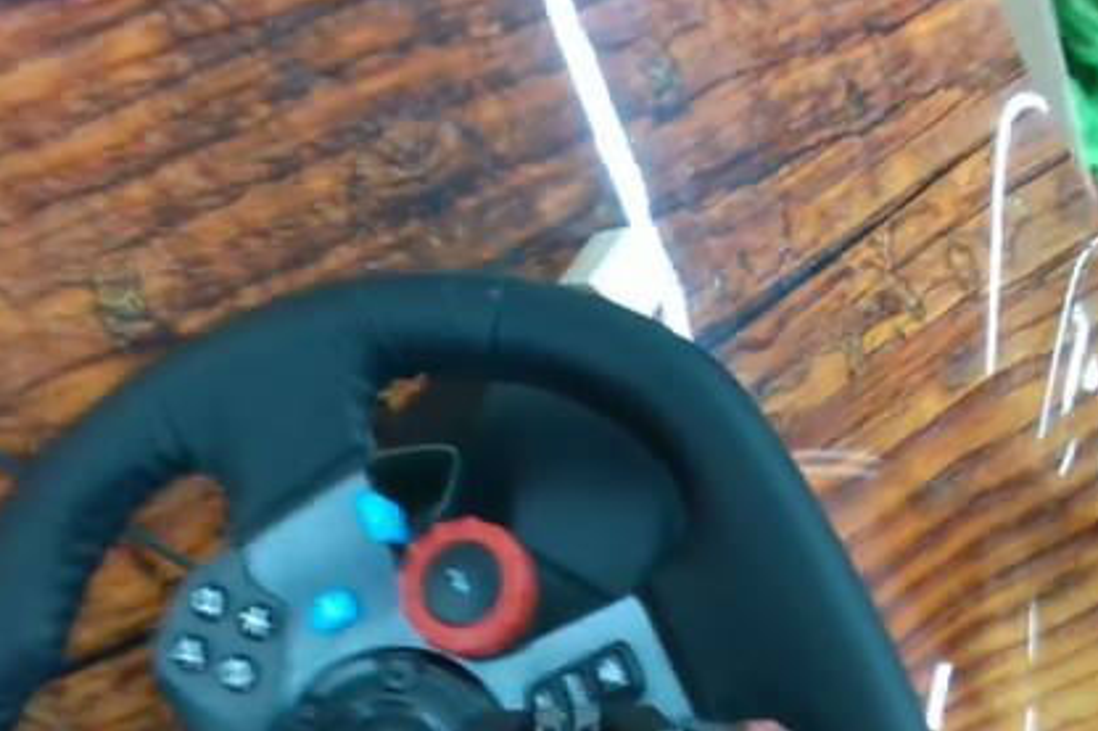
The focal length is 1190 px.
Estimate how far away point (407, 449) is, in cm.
37.4
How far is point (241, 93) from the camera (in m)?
0.440
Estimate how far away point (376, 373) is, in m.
0.334
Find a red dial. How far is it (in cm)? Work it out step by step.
Position in the image: (476, 629)
Opposite edges: (405, 566), (535, 609)
Size in pixels = √((535 − 405)² + (609 − 566)²) = 137 px
True size ≈ 3.6 cm
Depth = focal length × true size ÷ size in pixels = 1190 × 3.6 ÷ 137 = 31.3 cm
